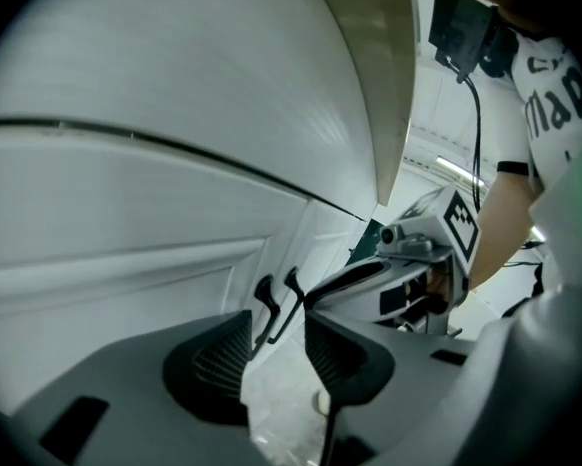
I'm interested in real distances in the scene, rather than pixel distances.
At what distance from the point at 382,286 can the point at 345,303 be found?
0.032m

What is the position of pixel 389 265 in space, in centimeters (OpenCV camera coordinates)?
(9.8, 3.1, 13.3)

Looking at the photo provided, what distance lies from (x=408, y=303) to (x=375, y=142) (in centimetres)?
17.8

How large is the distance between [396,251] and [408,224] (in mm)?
32

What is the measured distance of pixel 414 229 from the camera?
0.133 metres

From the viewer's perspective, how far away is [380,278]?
0.115 m

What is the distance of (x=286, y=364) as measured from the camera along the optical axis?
529 millimetres

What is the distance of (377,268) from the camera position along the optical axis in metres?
0.148

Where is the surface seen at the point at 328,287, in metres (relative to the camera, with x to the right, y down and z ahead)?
(0.036, 0.052, 0.136)

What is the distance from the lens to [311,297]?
4.86 inches

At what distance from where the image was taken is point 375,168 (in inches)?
9.46

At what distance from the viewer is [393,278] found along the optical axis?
0.350 ft

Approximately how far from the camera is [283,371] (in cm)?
49.4

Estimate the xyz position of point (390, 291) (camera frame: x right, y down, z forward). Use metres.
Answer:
(0.079, 0.045, 0.102)

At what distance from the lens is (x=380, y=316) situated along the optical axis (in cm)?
10.0
